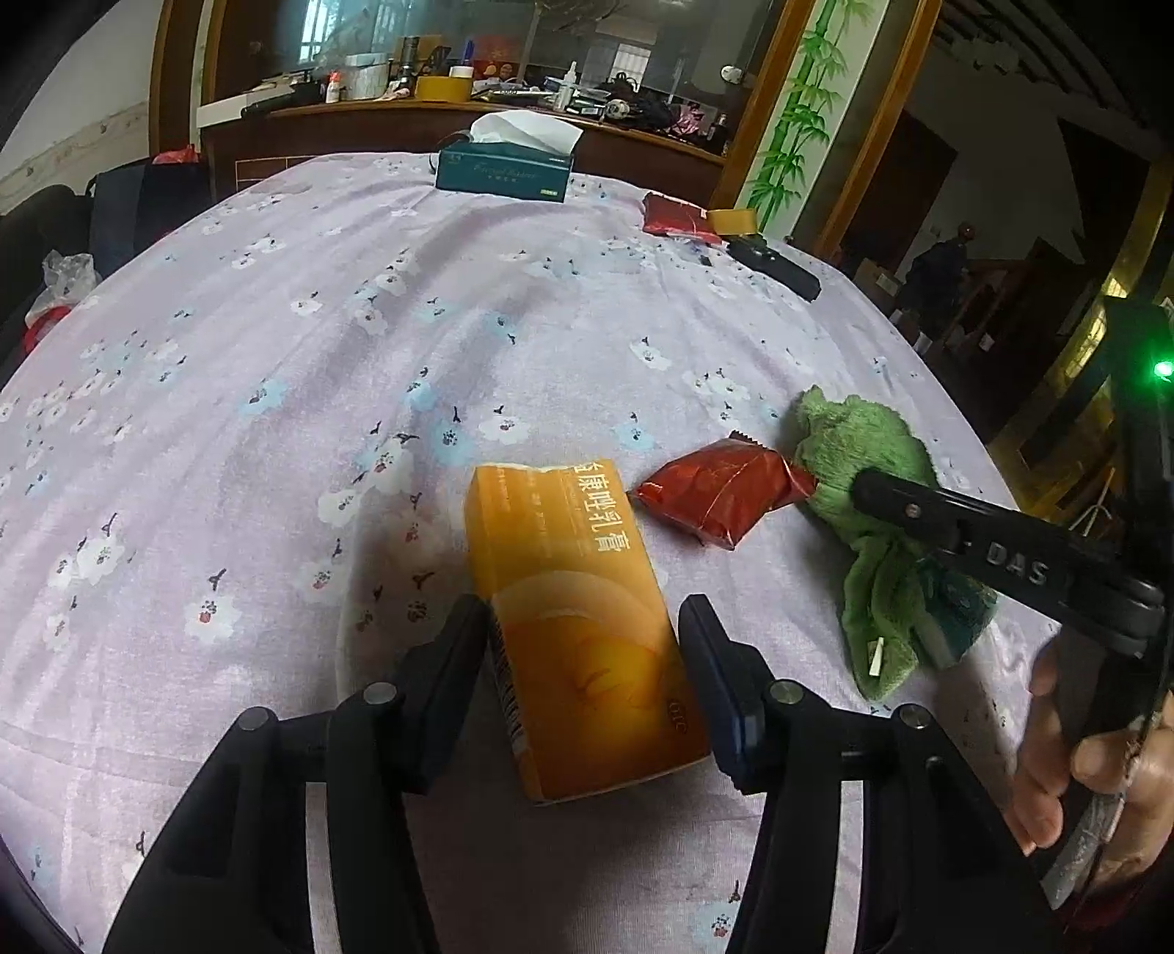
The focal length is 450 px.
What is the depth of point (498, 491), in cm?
13.5
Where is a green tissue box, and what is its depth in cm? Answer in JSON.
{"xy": [511, 170], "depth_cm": 38.3}
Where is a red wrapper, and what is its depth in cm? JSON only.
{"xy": [715, 492], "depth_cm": 15.6}
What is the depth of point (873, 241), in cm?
336.2
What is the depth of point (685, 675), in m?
0.11
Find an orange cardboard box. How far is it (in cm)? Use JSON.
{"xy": [601, 710], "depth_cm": 9.9}
